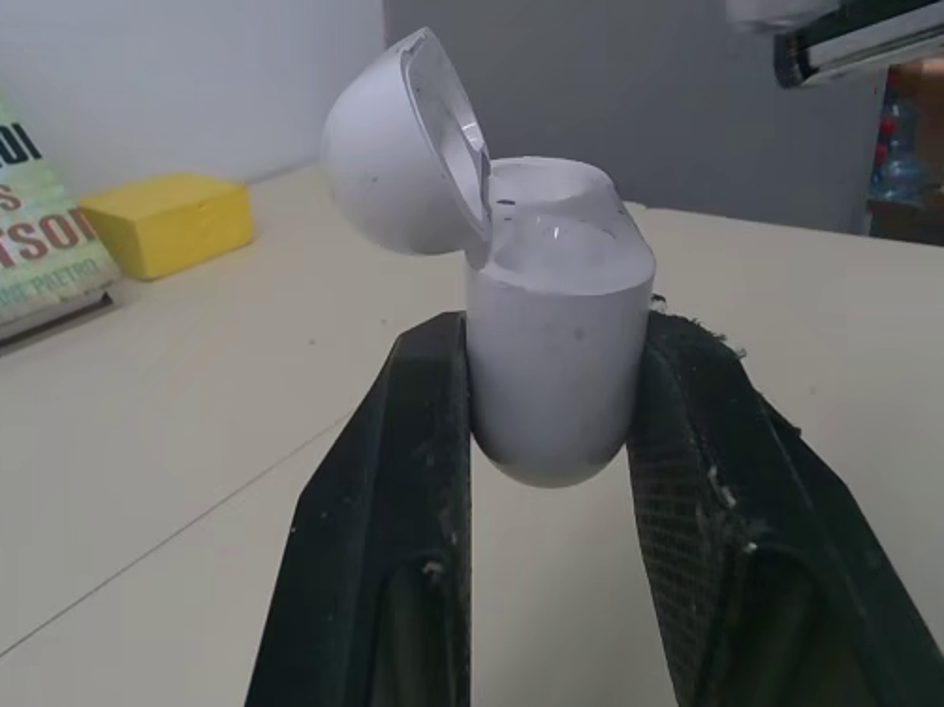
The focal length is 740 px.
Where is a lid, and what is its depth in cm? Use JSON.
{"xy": [403, 143], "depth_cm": 7.0}
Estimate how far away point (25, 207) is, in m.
0.474
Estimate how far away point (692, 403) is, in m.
0.071
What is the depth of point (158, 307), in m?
0.496
